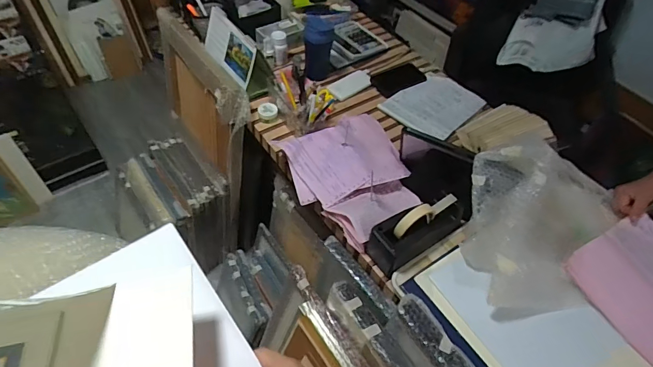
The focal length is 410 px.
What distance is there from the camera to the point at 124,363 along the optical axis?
371 millimetres

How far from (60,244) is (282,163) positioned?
0.547 metres

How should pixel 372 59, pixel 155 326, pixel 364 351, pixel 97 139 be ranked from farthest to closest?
pixel 97 139, pixel 372 59, pixel 364 351, pixel 155 326

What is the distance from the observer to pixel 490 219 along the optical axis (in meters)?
0.744

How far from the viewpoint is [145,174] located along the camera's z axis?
1357 millimetres

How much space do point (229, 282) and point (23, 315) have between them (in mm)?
938

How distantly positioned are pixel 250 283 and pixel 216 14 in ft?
2.602

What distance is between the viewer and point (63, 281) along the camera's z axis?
48.3 centimetres

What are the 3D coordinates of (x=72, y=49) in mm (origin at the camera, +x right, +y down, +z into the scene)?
(-1301, -687, 2101)

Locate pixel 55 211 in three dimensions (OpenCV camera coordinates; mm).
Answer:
(-1122, 117, 1701)

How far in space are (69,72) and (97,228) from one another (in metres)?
0.907

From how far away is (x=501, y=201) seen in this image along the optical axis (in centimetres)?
78.3

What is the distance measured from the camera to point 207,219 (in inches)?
53.15

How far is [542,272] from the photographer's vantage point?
0.818m

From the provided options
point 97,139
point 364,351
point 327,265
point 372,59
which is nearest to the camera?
point 364,351

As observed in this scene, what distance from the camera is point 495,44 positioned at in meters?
1.588

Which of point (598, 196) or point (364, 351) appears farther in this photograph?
point (598, 196)

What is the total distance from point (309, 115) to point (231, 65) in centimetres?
30.3

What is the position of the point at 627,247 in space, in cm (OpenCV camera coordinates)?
(59.6, 12.6, 81.2)

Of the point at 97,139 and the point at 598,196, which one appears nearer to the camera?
the point at 598,196

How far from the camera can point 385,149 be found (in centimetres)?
98.4

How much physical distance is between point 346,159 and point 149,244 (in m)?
0.509

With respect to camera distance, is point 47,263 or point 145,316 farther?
point 47,263
